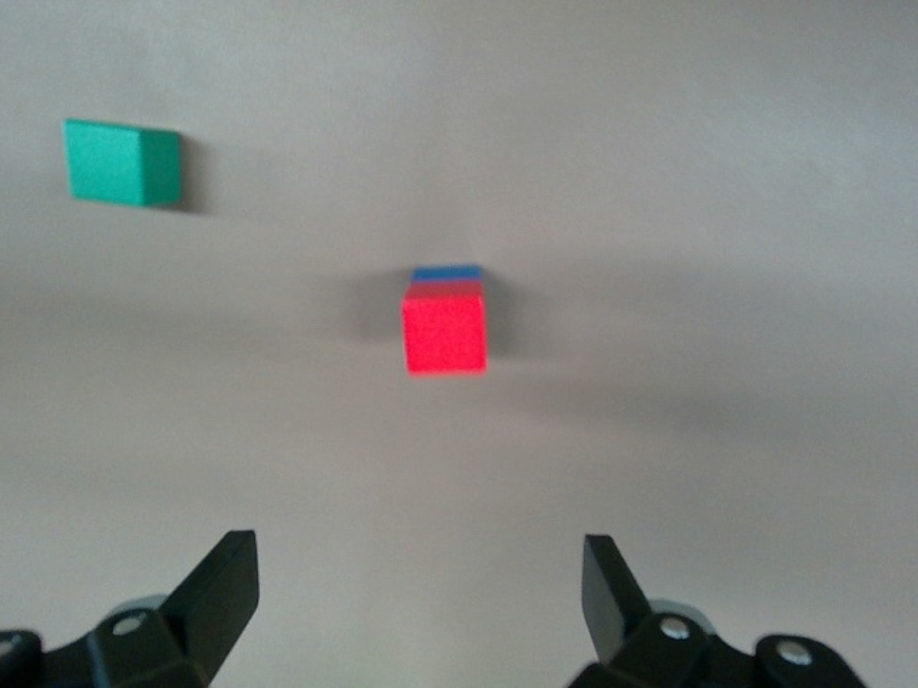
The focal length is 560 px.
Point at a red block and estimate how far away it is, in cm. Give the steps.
Location: (446, 330)
Endpoints: (403, 327), (485, 327)
Apparent span = 485 - 403 = 82 px
True span ≈ 4.9 cm
Distance = focal length × true span / apparent span = 560 × 4.9 / 82 = 33.5 cm
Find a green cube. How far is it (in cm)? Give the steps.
Location: (122, 161)
Endpoints: (118, 203), (127, 125)
Apparent span = √((127 - 118)² + (203 - 125)²) = 79 px
True span ≈ 4.9 cm
Distance = focal length × true span / apparent span = 560 × 4.9 / 79 = 34.7 cm
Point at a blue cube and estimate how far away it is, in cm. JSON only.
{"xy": [446, 271], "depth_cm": 41.1}
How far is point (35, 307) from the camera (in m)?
0.432
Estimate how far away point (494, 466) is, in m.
0.472
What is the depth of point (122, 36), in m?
0.370
